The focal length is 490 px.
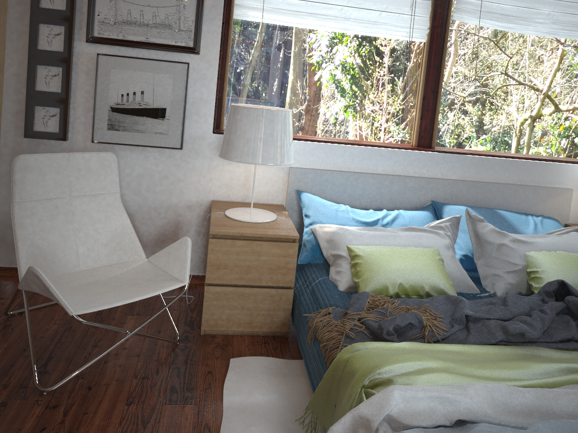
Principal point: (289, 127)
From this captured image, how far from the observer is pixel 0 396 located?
178cm

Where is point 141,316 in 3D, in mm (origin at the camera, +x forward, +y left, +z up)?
(2485, 745, -954)

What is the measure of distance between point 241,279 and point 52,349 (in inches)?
33.6

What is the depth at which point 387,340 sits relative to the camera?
1795 millimetres

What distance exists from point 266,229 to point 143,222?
0.88 m

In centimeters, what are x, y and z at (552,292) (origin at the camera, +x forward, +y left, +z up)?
(208, -112, -70)

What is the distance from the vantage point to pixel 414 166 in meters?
3.08

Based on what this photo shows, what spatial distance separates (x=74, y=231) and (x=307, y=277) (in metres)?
1.16

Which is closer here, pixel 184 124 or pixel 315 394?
pixel 315 394

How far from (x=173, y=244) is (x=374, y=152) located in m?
1.35

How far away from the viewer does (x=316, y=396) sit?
167cm

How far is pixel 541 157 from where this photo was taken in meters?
3.34

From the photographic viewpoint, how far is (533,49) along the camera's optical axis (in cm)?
327

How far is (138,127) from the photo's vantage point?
2800mm

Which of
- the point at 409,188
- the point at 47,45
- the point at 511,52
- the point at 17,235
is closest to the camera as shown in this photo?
the point at 17,235

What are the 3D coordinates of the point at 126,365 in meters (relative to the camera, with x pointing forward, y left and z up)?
(2.05, 0.68, -0.99)

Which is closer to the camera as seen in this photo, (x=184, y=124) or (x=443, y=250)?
(x=443, y=250)

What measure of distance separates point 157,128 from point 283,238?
999 mm

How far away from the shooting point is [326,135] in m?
3.13

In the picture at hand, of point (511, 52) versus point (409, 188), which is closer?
point (409, 188)

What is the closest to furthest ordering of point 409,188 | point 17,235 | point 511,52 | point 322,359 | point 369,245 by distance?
1. point 322,359
2. point 17,235
3. point 369,245
4. point 409,188
5. point 511,52

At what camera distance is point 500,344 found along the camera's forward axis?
1.79m

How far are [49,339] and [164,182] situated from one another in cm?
99
